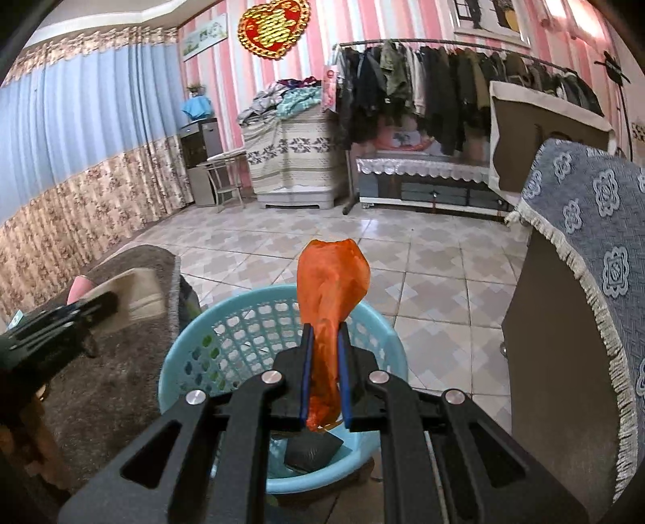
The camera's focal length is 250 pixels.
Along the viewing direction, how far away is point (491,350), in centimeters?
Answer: The camera sees point (491,350) at a depth of 69.2 cm.
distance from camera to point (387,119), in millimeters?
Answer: From the lens, point (387,119) is about 1551 mm away.
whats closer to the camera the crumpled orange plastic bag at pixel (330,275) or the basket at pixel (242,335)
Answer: Between the crumpled orange plastic bag at pixel (330,275) and the basket at pixel (242,335), the one closer to the camera is the crumpled orange plastic bag.
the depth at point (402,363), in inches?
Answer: The distance between the lens and point (402,363) is 8.0 in.
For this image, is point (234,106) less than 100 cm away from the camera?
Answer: no
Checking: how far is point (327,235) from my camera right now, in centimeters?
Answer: The distance between the lens and point (327,235) is 158.4 cm.
